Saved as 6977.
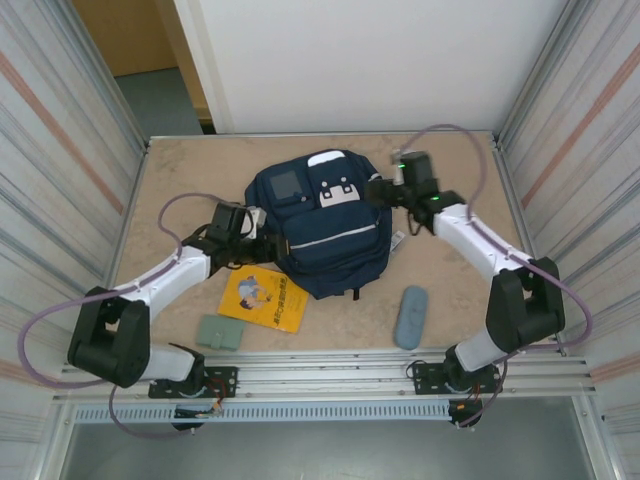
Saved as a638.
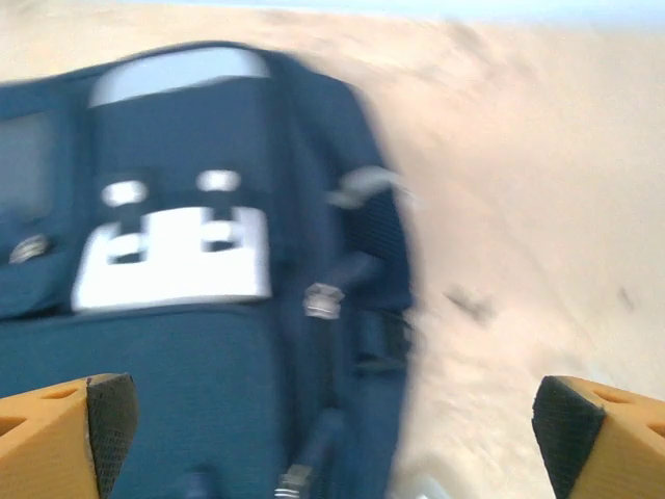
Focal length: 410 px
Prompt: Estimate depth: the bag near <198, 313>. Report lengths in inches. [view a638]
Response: I'd say 8.6 inches.

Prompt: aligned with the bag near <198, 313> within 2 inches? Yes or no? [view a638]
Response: no

